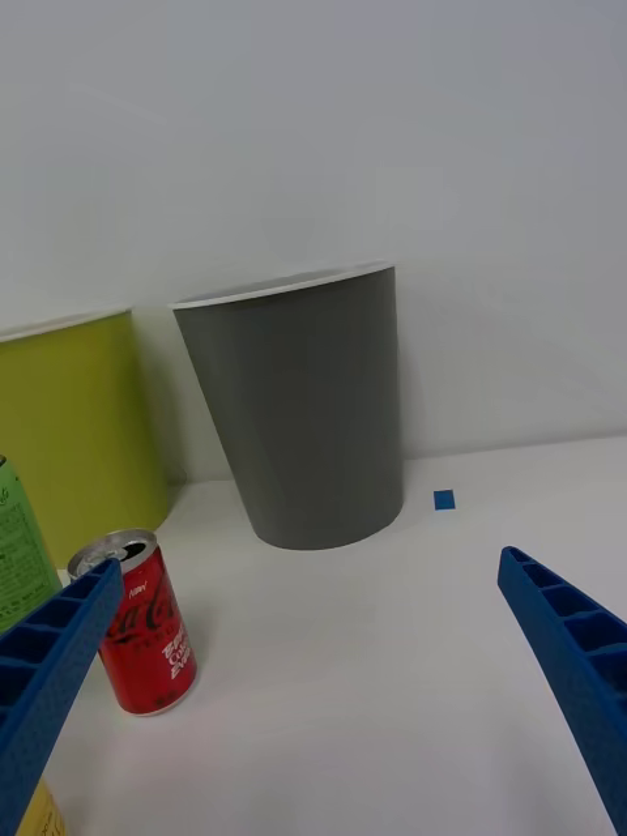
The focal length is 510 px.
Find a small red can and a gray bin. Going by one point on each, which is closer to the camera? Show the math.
Small red can: pixel (149, 655), depth ≈ 30.1 cm
Gray bin: pixel (303, 399), depth ≈ 40.3 cm
Comparison: 30.1 < 40.3
Closer: small red can
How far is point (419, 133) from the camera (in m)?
0.49
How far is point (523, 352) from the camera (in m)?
0.55
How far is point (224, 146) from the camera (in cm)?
51.4
